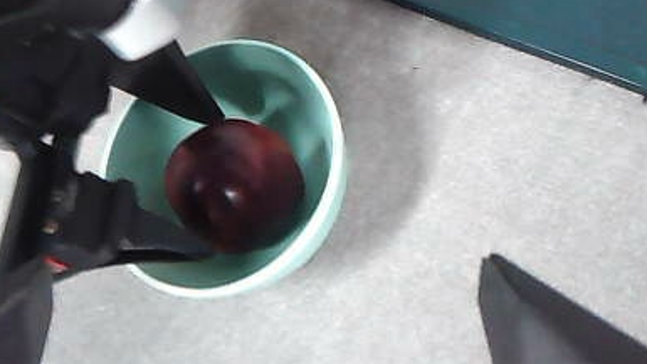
How far across, left or right, is the plum at pixel column 233, row 183 from the jaws?
Centering the tool tip on the plum at pixel column 233, row 183 calls for a sideways translation of 1.4cm left.
If I'm looking through this camera, how far away is the plum at pixel column 233, row 183?
Along the camera's viewing axis, the plum at pixel column 233, row 183 is 32.6cm out.
